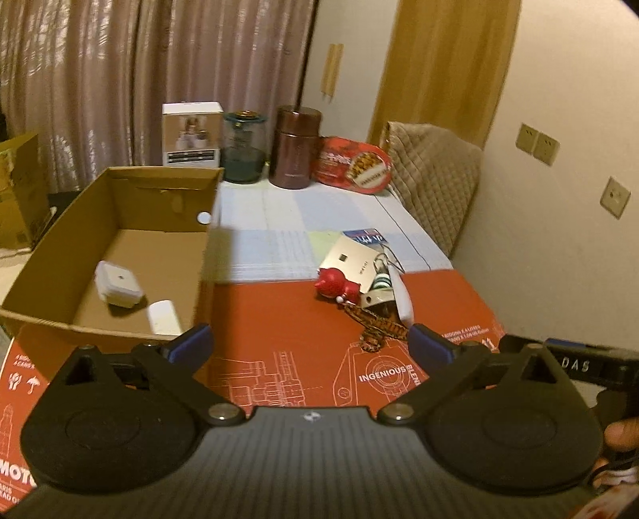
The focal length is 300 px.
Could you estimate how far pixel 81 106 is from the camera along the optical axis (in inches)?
42.70

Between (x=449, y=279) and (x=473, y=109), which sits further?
(x=473, y=109)

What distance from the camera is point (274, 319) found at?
40.2cm

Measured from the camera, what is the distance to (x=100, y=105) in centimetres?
113.3

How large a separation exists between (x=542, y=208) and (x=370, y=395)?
87.1cm

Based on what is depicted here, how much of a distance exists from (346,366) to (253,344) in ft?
0.398

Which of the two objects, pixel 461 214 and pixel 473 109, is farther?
pixel 461 214

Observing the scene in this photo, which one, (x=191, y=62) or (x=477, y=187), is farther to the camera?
(x=191, y=62)

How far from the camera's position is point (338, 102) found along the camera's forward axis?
1013 millimetres

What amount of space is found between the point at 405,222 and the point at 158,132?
1.326m

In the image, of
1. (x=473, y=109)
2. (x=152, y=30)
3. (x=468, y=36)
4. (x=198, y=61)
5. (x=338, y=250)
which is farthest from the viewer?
(x=198, y=61)

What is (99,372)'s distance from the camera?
2.53 inches

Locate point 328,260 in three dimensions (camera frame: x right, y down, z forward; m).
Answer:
(0.027, 0.013, 0.497)

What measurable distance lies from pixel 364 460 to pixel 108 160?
1.830 meters

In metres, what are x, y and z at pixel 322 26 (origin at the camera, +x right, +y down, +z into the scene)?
(0.048, -1.062, 1.098)

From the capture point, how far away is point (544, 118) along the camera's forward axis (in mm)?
680

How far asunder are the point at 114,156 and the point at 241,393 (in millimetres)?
1623

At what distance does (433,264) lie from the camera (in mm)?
573

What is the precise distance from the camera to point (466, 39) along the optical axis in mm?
675

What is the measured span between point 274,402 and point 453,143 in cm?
92.1

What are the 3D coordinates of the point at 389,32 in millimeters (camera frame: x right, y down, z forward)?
(221, -629, 652)

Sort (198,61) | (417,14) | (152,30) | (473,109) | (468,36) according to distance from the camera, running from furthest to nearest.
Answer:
(198,61) > (152,30) > (473,109) > (468,36) > (417,14)

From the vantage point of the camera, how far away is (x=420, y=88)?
2.501 feet
